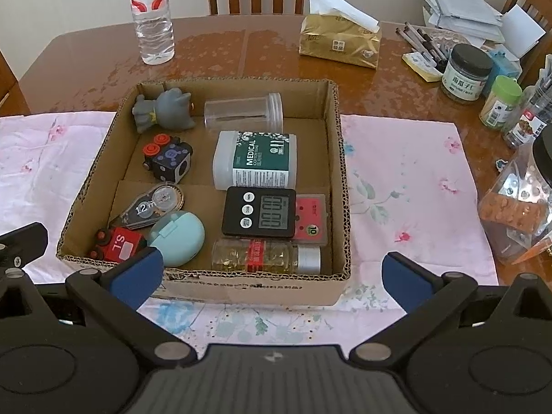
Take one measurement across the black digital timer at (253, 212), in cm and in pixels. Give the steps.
Actual span ≈ 6.7 cm
Edges: (223, 211), (294, 214)
Span in the image = √((294 − 223)² + (214 − 211)²) = 71 px
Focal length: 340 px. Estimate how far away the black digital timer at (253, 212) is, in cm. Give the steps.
Depth = focal length × actual span ÷ span in the image = 340 × 6.7 ÷ 71 = 32.1 cm
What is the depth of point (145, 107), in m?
0.378
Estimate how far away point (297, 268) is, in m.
0.271
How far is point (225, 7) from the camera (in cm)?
117.4
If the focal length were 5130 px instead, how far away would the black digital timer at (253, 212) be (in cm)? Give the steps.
Depth = focal length × actual span ÷ span in the image = 5130 × 6.7 ÷ 71 = 484.1 cm
